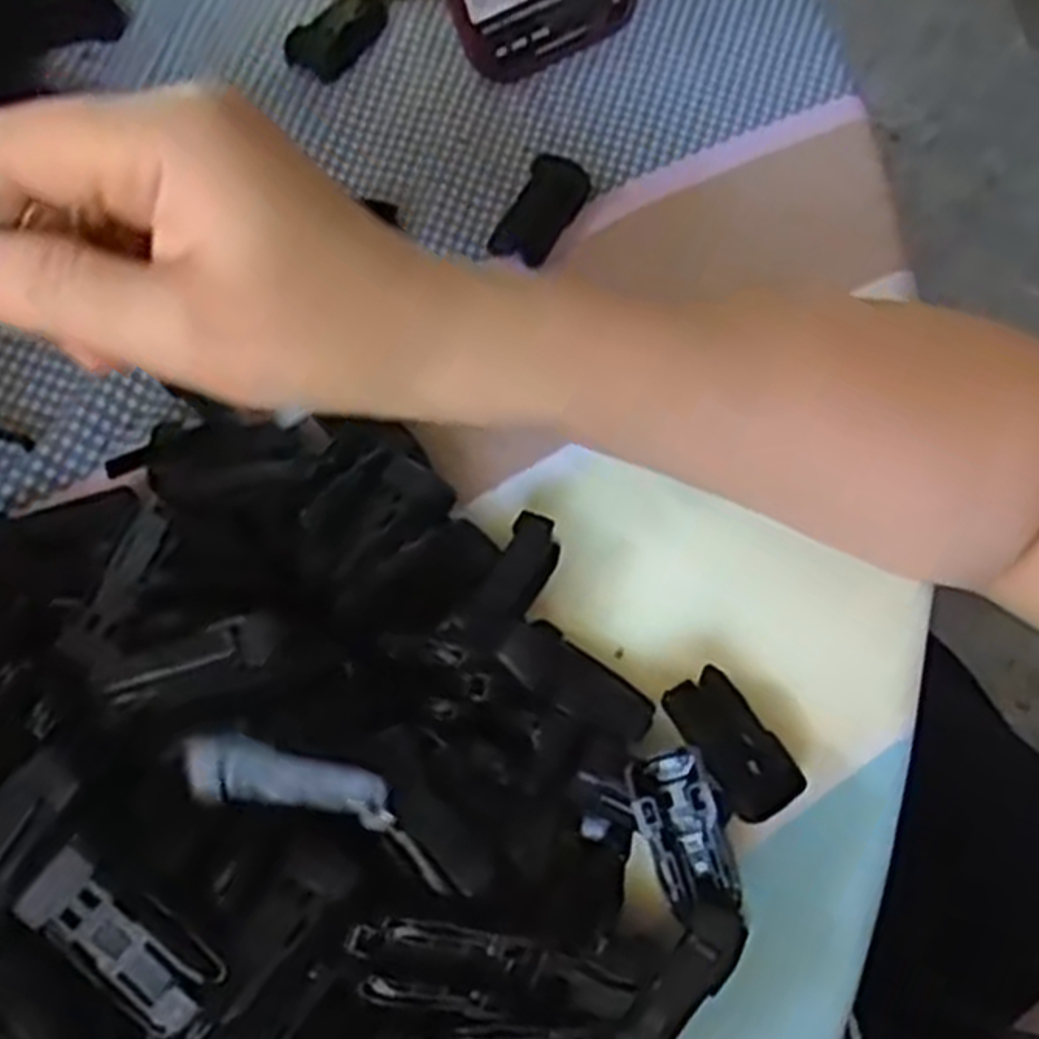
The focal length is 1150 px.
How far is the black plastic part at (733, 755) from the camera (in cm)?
33.9
